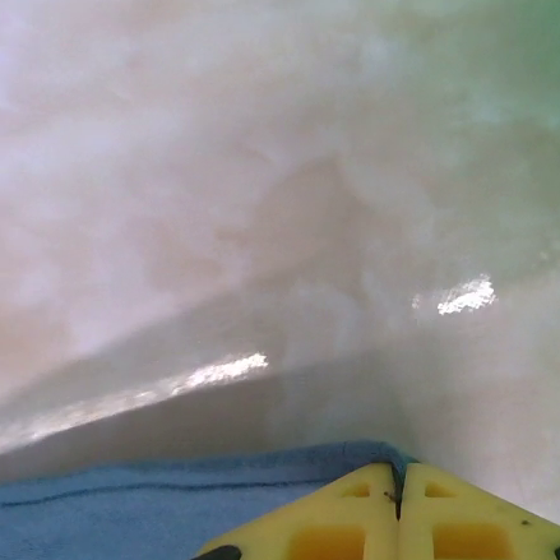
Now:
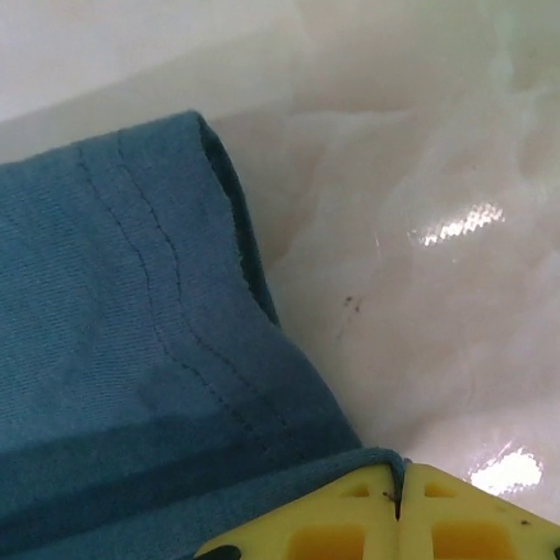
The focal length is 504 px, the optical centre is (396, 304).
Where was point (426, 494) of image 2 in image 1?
on the gripper
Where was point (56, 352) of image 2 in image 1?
out of view
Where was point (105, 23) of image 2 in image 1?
out of view
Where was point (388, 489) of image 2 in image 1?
on the gripper
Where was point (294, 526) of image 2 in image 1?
on the gripper
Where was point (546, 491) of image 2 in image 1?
out of view
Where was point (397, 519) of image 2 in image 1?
on the gripper
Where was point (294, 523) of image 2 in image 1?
on the gripper
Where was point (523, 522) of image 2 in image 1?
on the gripper
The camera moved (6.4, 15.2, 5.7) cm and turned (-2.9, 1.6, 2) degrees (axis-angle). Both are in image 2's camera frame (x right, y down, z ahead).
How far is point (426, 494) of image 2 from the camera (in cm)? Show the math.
Same point in image 1: it moves with the camera, so can't triangulate
Estimated depth ≈ 8.1 cm
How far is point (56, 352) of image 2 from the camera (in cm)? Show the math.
Same point in image 1: out of view, so can't triangulate
Estimated depth ≈ 9.4 cm
